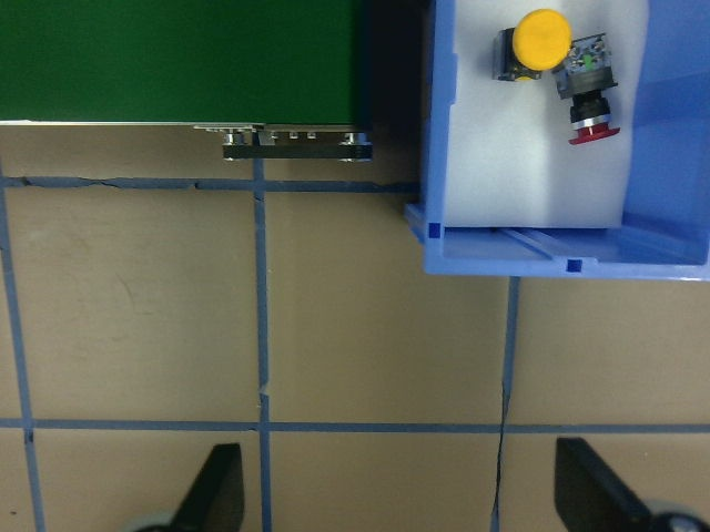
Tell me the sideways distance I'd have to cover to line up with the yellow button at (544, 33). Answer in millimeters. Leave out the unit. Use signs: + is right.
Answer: 111
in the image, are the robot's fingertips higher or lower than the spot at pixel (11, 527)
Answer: higher
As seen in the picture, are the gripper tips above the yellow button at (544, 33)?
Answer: no
